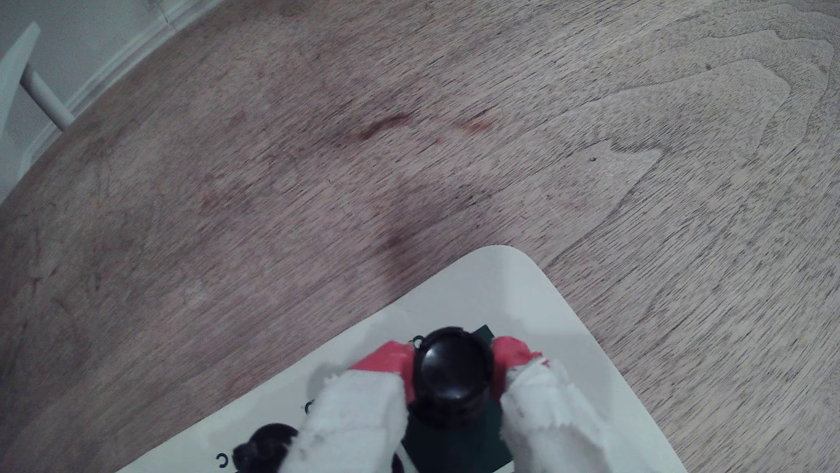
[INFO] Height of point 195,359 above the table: 0.0 cm.
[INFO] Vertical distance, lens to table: 14.6 cm.
